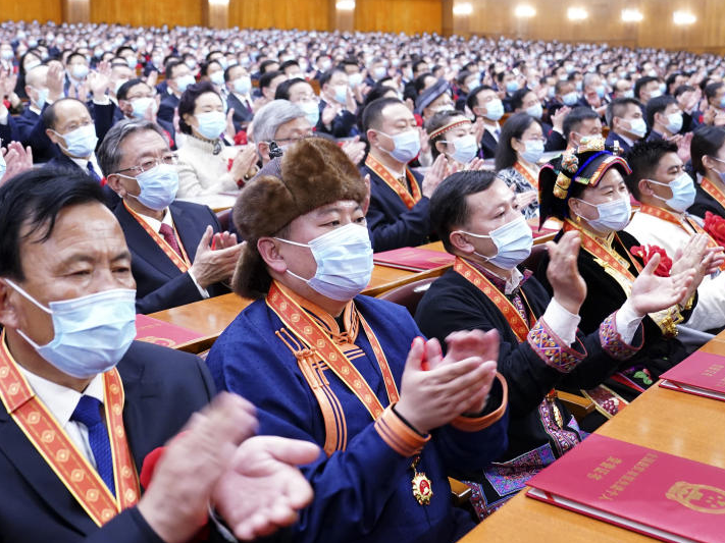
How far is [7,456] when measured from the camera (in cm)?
140

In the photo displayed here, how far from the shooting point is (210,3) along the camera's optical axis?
29.2m

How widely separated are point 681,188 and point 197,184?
306 centimetres

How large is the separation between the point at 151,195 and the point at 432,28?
107 ft

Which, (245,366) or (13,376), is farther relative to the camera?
(245,366)

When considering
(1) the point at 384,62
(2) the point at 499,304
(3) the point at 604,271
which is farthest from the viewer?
(1) the point at 384,62

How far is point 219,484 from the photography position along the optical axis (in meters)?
1.34

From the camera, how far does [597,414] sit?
9.20 feet

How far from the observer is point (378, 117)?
4849 mm

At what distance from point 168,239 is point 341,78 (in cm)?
666

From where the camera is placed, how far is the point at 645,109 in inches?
338

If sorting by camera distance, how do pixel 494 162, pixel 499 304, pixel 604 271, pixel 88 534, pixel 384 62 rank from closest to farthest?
pixel 88 534
pixel 499 304
pixel 604 271
pixel 494 162
pixel 384 62

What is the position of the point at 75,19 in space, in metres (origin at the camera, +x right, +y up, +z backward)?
(-9.49, 8.36, -27.36)

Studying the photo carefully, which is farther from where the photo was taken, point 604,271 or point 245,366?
point 604,271

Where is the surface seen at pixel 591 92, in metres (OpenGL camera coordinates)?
(3.46, 2.70, -12.12)

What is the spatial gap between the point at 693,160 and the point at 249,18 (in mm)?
28649

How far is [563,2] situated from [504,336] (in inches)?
1204

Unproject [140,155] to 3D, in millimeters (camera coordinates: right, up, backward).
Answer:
(-915, 480, -3400)

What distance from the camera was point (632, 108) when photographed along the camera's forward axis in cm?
740

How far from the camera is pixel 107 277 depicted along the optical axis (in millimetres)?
1572

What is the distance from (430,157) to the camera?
674 centimetres

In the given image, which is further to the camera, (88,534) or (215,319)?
(215,319)

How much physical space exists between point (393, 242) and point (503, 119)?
763cm
